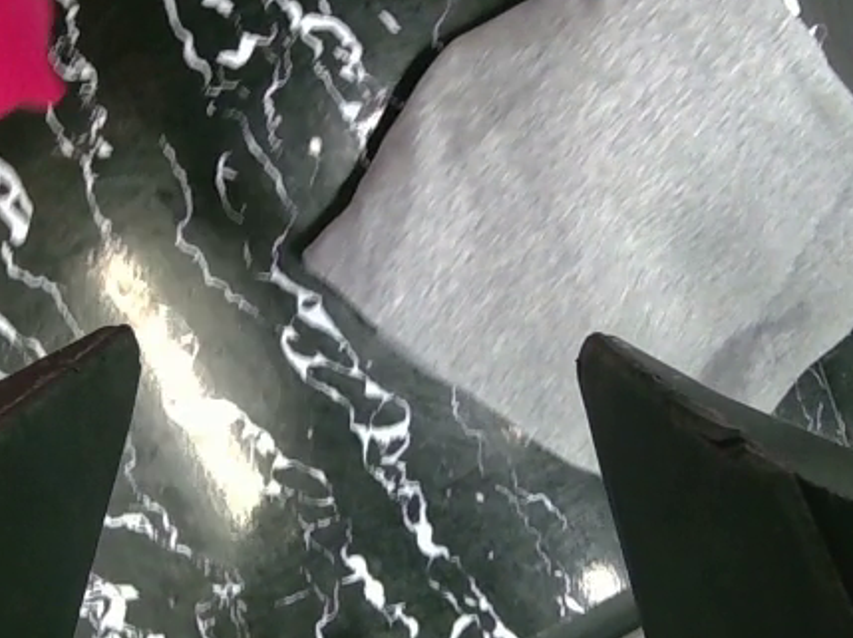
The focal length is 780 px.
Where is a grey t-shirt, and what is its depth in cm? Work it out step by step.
Pixel: (645, 221)
Edges: (464, 390), (800, 24)
Size in pixels = √((800 - 464)² + (390 - 24)²) = 497 px
Real size ≈ 18.1 cm
Distance from the camera = focal length × real size / size in pixels = 780 × 18.1 / 497 = 28.4 cm
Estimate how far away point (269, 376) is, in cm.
33.0
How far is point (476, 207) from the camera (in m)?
0.293
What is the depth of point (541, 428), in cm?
31.3
